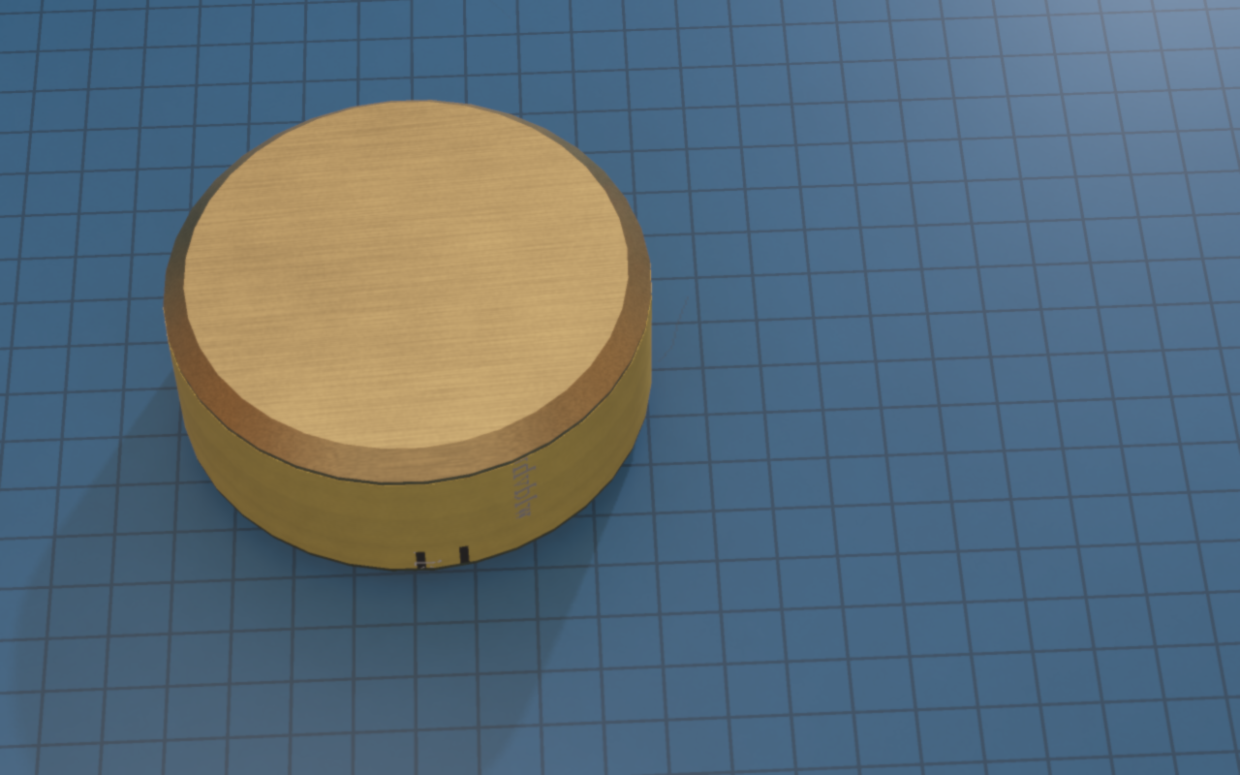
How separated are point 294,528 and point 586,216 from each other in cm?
7.4

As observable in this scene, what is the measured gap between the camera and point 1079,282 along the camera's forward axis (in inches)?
23.25

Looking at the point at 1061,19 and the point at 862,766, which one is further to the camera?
the point at 1061,19

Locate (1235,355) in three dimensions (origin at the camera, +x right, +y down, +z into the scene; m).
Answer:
(0.113, -0.006, 0.580)

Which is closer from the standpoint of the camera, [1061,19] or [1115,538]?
[1115,538]

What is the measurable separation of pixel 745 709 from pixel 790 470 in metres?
0.050

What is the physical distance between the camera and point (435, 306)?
0.544m

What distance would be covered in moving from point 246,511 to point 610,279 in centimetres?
7.6

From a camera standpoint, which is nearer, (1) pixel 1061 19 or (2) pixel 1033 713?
(2) pixel 1033 713

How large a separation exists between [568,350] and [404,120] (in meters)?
0.060

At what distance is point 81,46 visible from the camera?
2.059 feet

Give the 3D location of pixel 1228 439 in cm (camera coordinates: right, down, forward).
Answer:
(10.9, 0.9, 56.9)

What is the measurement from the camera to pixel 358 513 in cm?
53.5

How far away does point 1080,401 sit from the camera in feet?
1.884

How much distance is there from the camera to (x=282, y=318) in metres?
0.542

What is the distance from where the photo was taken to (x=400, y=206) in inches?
21.92

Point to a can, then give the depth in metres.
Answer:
(411, 333), 0.540 metres

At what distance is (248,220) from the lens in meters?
0.555
